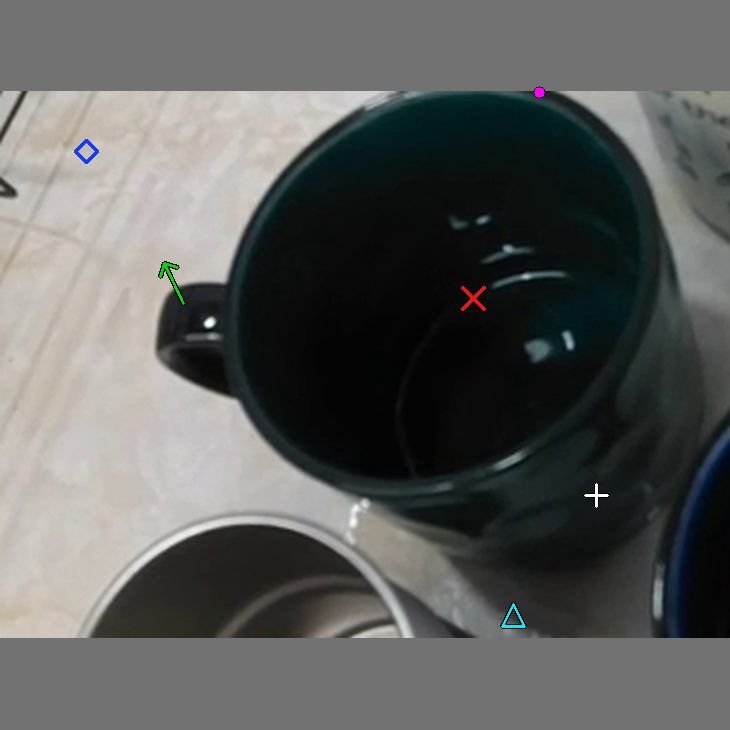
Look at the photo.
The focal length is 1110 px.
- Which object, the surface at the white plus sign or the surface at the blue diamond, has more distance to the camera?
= surface at the blue diamond
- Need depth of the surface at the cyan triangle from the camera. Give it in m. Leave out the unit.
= 0.27
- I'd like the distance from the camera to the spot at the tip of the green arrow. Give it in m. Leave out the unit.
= 0.35
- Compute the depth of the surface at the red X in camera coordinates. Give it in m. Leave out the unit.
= 0.29
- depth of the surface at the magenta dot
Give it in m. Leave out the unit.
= 0.21
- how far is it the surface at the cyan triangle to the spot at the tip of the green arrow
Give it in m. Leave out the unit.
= 0.16
